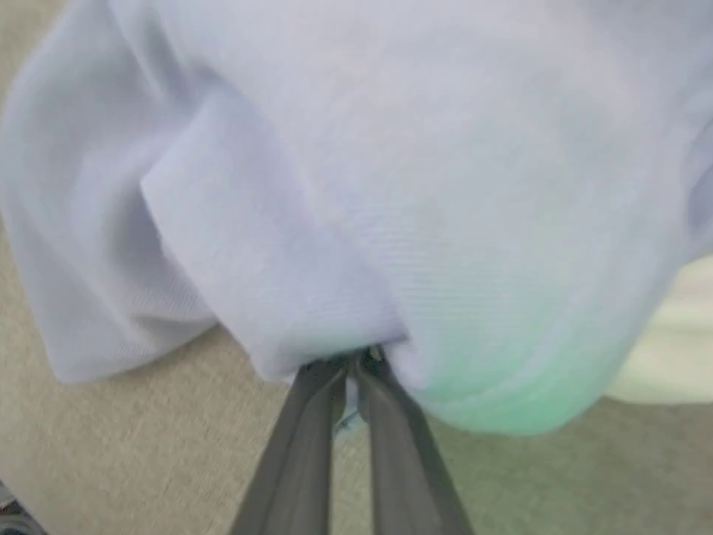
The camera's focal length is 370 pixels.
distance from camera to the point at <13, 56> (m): 0.191
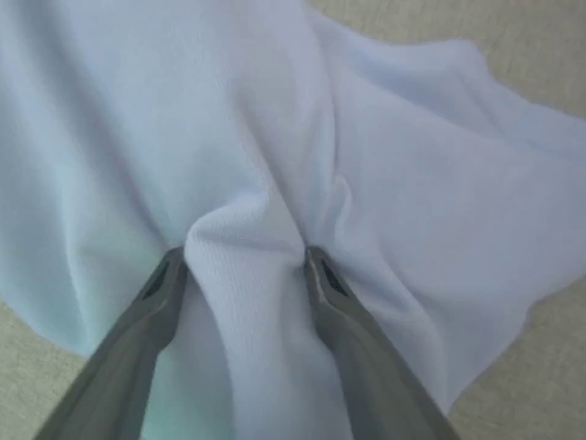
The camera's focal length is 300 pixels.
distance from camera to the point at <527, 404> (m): 0.120
